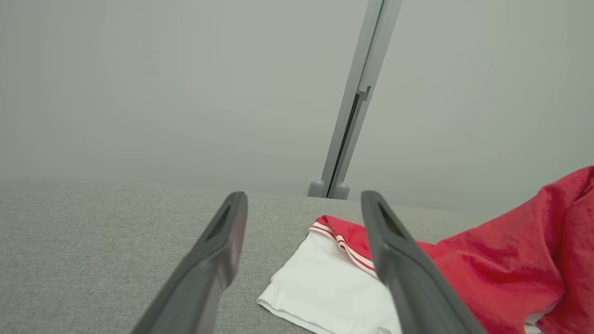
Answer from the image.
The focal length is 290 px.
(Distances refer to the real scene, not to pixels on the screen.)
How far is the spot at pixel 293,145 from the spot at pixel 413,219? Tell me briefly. Roughly 36.8 centimeters.
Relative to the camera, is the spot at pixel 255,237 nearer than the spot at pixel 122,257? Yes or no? no
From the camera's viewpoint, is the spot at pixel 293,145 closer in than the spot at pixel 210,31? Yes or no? no
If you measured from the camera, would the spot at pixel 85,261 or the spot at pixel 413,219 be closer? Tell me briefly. The spot at pixel 85,261 sits closer.
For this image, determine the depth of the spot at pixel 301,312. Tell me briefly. It's roughly 23.0 centimeters from the lens.
